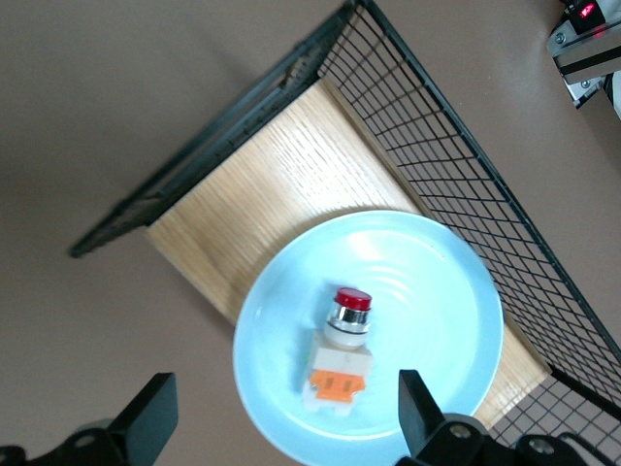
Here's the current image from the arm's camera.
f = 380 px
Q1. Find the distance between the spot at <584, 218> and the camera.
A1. 0.460 m

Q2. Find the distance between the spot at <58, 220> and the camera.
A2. 0.372 m

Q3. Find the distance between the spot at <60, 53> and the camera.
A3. 0.348 m

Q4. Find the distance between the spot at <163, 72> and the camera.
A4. 0.363 m

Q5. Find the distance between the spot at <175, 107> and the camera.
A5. 0.370 m

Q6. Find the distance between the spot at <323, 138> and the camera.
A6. 0.240 m

